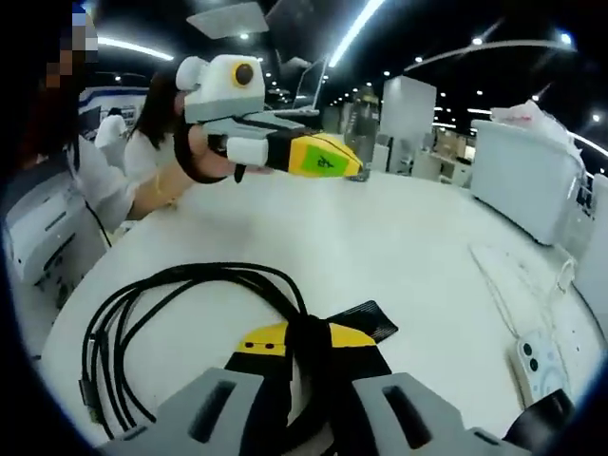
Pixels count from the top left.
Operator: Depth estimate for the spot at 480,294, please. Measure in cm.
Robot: 15.2
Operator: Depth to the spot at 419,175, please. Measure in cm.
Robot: 323.5
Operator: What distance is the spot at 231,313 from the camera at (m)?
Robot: 0.128
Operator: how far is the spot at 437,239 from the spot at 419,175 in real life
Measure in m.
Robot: 3.596
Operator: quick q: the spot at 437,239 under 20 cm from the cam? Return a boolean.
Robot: false
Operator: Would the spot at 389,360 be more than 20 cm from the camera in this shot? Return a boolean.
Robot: false
